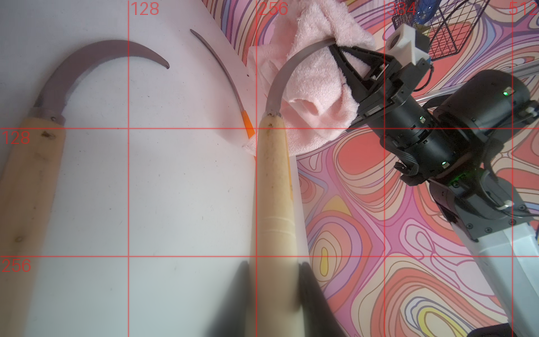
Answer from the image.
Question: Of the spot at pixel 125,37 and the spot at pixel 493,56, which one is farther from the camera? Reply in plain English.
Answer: The spot at pixel 493,56 is more distant.

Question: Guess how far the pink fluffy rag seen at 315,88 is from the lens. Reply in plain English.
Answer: I'd say 20.6 cm.

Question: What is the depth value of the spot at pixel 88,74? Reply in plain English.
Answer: Approximately 17.1 cm.

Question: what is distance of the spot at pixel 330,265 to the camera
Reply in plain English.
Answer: The camera is 70.9 cm from the spot at pixel 330,265.

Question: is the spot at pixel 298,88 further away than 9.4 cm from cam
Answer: Yes

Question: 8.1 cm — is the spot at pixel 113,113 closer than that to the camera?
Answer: No

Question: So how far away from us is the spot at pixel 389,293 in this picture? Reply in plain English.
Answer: Estimated at 61.1 cm.

